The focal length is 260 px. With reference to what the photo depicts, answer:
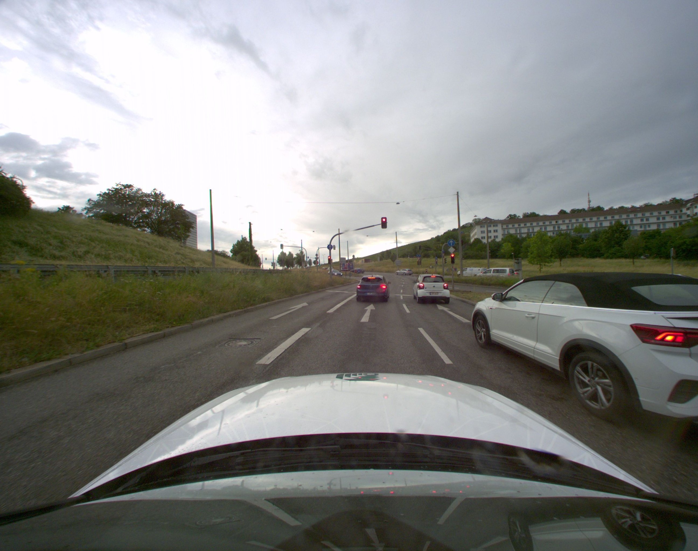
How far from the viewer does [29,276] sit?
6.40m

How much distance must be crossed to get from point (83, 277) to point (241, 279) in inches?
260

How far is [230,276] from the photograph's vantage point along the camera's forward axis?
43.7 ft

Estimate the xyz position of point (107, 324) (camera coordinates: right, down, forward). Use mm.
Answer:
(-5583, 1126, 5909)

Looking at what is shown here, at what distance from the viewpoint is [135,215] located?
46.3m

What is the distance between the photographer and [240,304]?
11032mm

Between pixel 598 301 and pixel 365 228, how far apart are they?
77.1ft

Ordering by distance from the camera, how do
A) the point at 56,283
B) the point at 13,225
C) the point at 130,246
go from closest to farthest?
the point at 56,283, the point at 13,225, the point at 130,246

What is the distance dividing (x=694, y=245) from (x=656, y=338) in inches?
3386

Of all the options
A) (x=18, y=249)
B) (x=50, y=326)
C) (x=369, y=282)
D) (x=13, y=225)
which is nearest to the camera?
(x=50, y=326)

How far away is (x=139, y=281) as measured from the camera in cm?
851

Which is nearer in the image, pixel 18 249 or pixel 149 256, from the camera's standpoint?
pixel 18 249

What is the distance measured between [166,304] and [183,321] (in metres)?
0.72

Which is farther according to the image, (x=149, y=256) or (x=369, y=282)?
(x=149, y=256)

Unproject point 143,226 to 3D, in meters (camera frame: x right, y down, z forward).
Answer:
(-35.66, -7.99, 44.22)

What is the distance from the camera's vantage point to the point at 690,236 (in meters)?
56.6

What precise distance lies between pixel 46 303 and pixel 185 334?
263 cm

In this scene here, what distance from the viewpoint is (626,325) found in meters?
2.49

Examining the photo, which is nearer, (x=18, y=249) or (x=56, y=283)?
(x=56, y=283)

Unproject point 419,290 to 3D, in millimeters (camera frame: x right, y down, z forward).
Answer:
(3409, 871, 13458)

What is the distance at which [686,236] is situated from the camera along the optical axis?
54.8 m

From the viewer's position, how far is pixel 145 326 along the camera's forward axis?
6.76 m

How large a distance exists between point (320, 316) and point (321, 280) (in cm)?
1373
